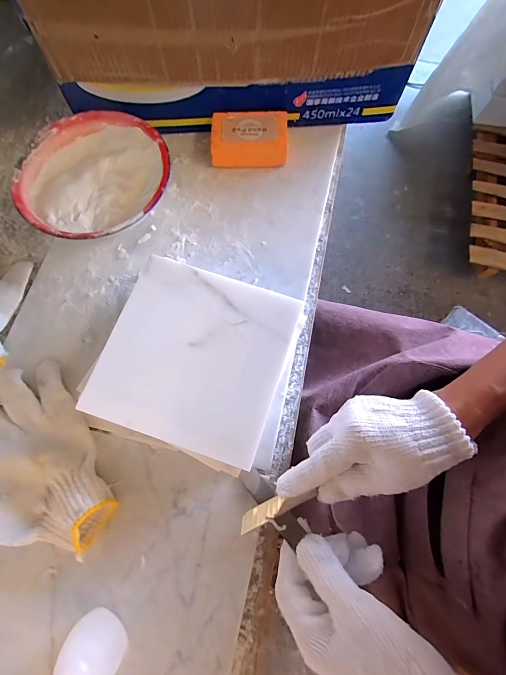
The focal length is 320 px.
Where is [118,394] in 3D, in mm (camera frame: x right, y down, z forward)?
(-112, 48, 269)

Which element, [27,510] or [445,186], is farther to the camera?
[445,186]

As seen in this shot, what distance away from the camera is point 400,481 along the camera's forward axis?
251 millimetres

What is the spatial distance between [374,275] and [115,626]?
3.978ft

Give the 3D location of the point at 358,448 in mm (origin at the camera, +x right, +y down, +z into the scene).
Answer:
(82, 86, 250)

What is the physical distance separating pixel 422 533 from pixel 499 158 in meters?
1.402

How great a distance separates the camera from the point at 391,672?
0.193 metres

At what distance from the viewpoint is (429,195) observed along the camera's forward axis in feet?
4.104

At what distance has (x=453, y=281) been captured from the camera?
1.187 m

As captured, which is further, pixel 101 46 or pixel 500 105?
pixel 500 105

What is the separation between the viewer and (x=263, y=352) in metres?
0.284

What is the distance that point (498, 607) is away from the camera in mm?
240

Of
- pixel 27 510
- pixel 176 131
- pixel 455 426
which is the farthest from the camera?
pixel 176 131

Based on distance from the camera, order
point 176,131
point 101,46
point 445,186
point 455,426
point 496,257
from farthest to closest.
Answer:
point 445,186
point 496,257
point 176,131
point 101,46
point 455,426

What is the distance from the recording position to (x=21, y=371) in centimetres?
32.6

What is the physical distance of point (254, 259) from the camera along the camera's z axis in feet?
1.228

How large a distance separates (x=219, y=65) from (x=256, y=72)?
4.0cm

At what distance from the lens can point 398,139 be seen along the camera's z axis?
4.191ft

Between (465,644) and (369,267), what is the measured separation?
111.9 cm

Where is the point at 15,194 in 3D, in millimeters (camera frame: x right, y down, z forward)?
(-252, -151, 340)

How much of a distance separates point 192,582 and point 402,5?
570 mm

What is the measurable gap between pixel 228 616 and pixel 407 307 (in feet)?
3.751

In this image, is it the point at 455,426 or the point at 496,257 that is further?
the point at 496,257
